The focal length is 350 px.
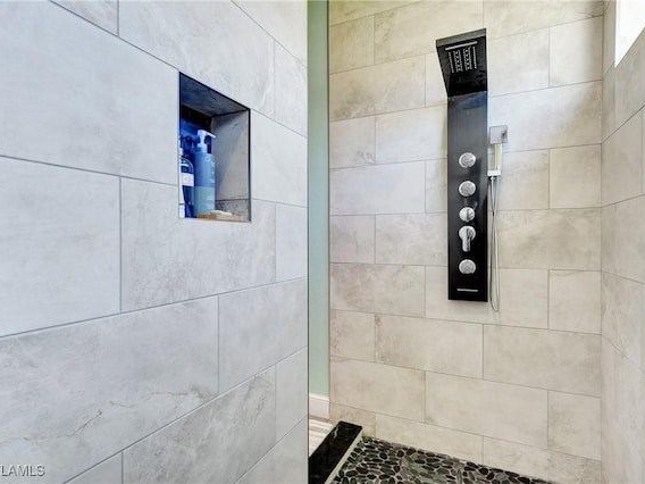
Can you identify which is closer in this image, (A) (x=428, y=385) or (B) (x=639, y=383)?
(B) (x=639, y=383)

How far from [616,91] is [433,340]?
132cm

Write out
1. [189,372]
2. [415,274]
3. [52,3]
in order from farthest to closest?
[415,274] → [189,372] → [52,3]

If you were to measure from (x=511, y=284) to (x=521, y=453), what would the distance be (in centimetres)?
80

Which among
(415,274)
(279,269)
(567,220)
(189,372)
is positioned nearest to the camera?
(189,372)

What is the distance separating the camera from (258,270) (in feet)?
3.29

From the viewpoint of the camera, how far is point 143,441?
678mm

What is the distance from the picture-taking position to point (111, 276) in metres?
0.61

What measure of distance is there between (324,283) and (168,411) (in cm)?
137

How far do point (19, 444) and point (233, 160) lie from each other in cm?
72

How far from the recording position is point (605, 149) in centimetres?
144

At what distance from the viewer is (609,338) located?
4.61 feet

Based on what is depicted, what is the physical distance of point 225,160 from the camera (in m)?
0.98

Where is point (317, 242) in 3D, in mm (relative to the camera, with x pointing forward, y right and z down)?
(1975, -28, 3)

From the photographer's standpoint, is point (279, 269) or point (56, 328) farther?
point (279, 269)

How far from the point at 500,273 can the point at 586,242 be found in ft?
1.23

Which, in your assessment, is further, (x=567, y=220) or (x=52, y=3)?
(x=567, y=220)

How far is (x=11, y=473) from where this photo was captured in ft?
1.60

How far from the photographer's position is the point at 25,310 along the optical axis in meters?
0.50

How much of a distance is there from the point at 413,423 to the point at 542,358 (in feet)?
2.38

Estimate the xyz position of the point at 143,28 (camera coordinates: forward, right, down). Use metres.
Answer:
(0.66, -0.34, -0.40)

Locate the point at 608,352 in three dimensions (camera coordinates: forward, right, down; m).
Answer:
(1.42, 1.18, 0.46)

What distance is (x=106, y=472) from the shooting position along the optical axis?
0.61 m
